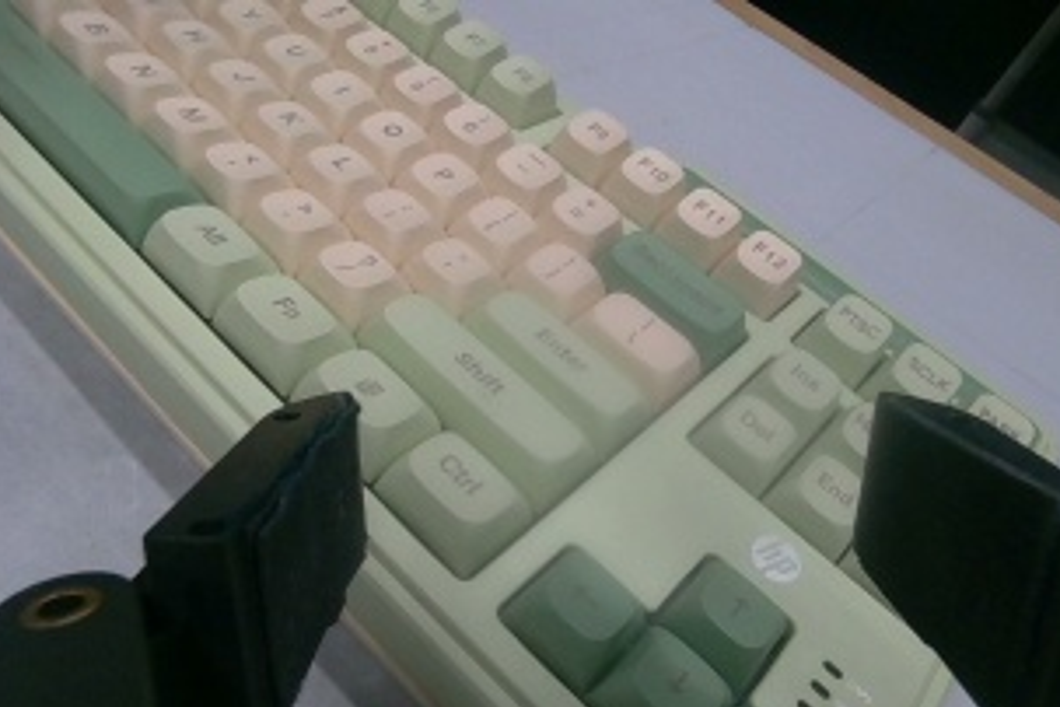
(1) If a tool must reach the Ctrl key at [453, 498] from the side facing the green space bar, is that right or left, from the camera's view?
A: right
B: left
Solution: B
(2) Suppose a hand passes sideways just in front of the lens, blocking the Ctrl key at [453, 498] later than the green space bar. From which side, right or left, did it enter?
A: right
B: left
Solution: B
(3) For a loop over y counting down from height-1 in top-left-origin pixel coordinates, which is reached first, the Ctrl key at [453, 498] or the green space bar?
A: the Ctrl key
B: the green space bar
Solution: A
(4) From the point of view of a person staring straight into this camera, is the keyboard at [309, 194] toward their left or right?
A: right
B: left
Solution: A
